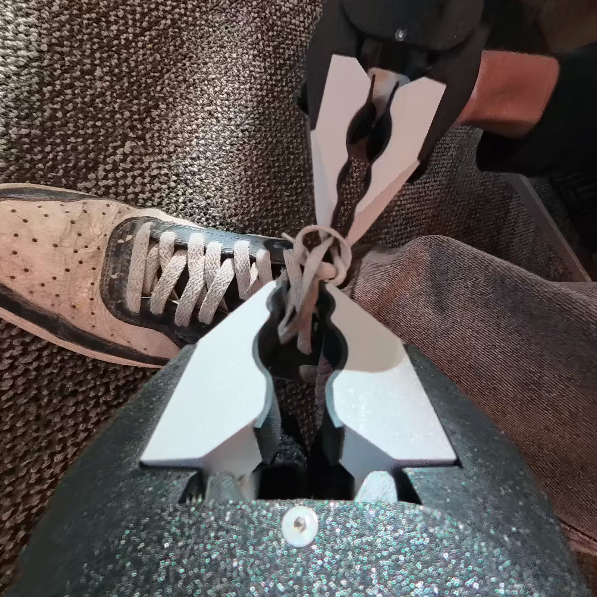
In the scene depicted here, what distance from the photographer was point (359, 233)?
178mm

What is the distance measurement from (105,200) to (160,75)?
0.500 feet

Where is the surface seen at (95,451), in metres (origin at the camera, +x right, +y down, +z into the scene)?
(-0.044, 0.033, 0.064)

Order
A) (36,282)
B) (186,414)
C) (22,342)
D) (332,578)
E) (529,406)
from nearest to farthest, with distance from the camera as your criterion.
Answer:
(332,578)
(186,414)
(529,406)
(36,282)
(22,342)

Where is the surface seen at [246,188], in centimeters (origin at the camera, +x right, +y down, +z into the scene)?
(-4.9, -10.3, 29.6)

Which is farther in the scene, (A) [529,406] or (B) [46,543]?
(A) [529,406]

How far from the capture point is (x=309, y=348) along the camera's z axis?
0.161m

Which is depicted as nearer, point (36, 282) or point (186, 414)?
point (186, 414)

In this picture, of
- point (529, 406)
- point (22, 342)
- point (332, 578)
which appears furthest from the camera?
point (22, 342)

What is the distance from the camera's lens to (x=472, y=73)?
6.48 inches

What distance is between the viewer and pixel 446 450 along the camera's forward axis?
2.48 inches

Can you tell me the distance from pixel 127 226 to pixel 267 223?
14.0 cm

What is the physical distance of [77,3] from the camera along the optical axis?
9.86 inches

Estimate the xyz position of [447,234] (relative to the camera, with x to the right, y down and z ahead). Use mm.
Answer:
(219, -92, 443)

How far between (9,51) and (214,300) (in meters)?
0.233

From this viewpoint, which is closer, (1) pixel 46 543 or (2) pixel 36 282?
(1) pixel 46 543

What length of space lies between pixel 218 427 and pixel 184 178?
0.252m

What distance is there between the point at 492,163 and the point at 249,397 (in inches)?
13.28

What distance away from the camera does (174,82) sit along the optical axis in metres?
0.278

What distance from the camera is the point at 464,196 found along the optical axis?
48.0 centimetres

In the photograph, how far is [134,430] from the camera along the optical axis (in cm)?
6.8

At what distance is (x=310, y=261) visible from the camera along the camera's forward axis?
0.158 meters
